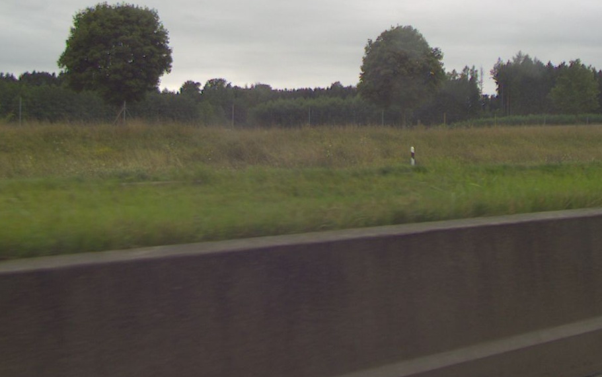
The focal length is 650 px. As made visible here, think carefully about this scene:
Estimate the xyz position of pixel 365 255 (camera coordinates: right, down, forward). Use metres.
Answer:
(0.32, 0.32, 3.36)

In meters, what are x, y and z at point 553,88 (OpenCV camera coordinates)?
(25.63, -9.86, 67.13)

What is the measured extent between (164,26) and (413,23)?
64.8 ft

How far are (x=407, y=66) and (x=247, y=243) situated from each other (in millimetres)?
47052

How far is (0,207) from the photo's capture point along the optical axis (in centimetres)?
405

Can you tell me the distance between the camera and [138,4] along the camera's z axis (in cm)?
3728

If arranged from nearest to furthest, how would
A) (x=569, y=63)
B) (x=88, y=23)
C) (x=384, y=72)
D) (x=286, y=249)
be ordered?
(x=286, y=249) < (x=88, y=23) < (x=384, y=72) < (x=569, y=63)

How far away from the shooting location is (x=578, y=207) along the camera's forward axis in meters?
4.56

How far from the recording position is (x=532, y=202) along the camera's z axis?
439cm

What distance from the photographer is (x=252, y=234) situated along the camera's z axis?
321cm

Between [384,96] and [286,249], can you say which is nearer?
[286,249]

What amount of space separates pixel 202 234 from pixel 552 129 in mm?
45945

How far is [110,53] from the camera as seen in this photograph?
3599cm

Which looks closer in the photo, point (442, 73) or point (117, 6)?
point (117, 6)

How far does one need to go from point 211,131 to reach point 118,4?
13.1 meters

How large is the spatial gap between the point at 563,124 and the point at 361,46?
15.4 metres

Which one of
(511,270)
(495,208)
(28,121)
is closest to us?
(511,270)

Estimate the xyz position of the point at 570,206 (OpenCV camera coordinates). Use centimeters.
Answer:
(181, 10, 453)

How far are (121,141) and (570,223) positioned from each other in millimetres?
25162

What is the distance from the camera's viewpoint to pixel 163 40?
125ft

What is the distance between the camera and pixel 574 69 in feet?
223

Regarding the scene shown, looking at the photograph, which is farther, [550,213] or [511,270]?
[550,213]

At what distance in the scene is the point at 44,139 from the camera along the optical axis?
2618 centimetres
